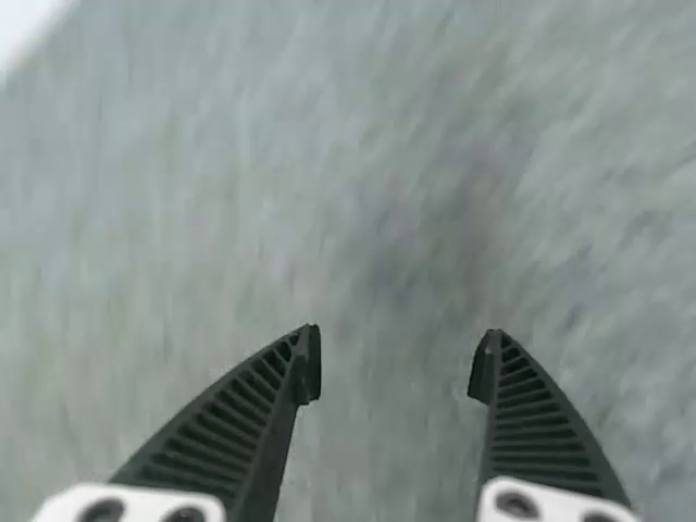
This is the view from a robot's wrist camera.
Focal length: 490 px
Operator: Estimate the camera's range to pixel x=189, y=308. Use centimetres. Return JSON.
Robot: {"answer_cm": 22.4}
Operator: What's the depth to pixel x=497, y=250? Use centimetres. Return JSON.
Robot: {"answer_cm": 19.6}
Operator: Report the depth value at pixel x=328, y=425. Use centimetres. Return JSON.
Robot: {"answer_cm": 19.3}
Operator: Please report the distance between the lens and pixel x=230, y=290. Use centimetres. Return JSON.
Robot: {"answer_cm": 22.1}
